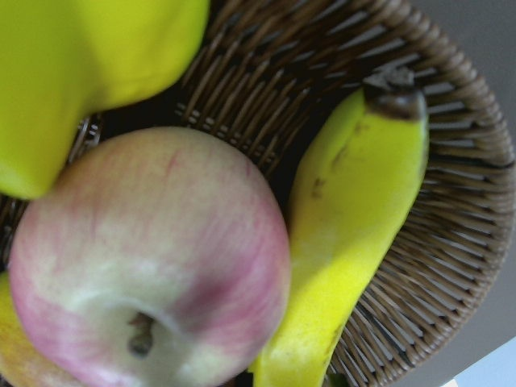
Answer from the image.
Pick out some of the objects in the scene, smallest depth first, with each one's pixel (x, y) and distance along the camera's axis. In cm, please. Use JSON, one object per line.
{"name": "yellow bell pepper", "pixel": [63, 62], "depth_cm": 7.7}
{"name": "red apple", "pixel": [158, 257], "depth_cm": 8.8}
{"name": "yellow banana", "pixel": [355, 186], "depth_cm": 10.9}
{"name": "yellow pear", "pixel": [21, 364], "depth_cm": 12.4}
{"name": "brown wicker basket", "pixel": [264, 76], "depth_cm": 13.5}

